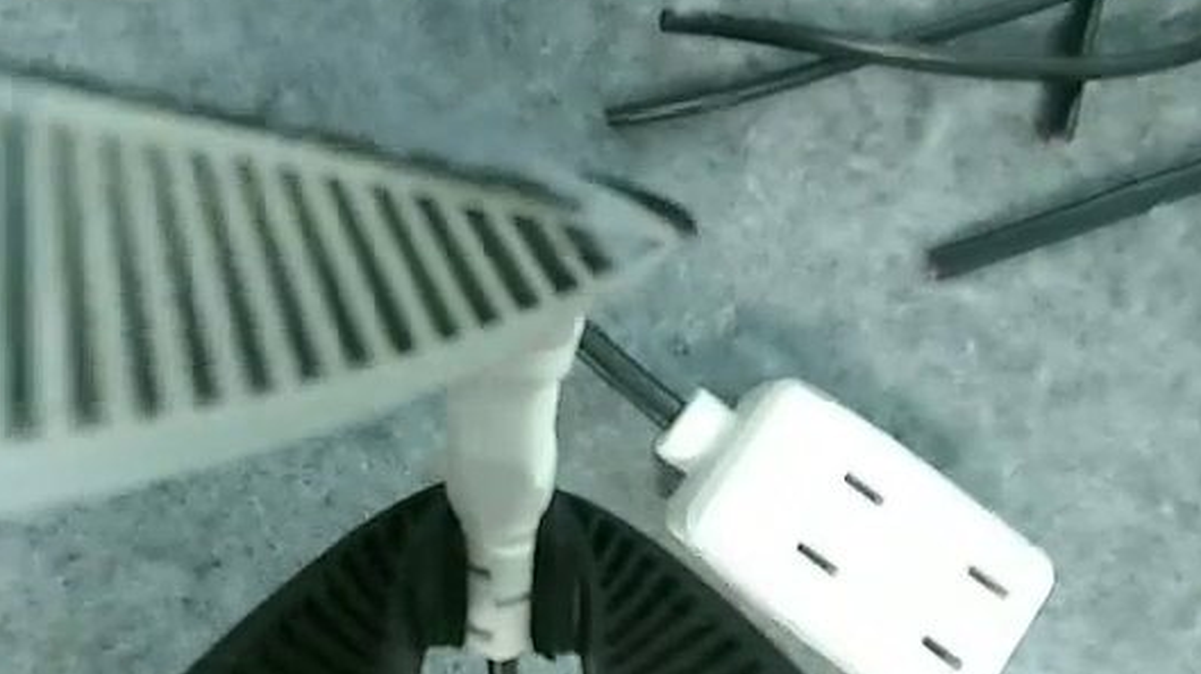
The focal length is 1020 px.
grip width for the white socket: 30 mm
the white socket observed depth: 139 mm
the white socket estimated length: 50 mm
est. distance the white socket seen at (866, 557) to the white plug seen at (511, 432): 69 mm
